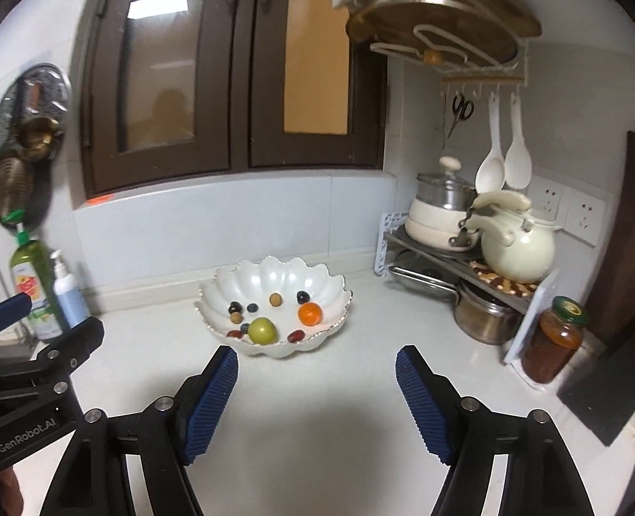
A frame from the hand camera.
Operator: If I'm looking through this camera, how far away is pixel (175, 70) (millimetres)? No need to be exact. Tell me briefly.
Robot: 436 mm.
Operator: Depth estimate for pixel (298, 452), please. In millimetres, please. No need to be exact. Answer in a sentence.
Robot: Pixel (298, 452) sits about 269 mm away.
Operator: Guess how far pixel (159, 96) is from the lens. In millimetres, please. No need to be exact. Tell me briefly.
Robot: Roughly 450 mm from the viewpoint.
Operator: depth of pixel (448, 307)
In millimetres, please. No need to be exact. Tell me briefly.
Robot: 569 mm.
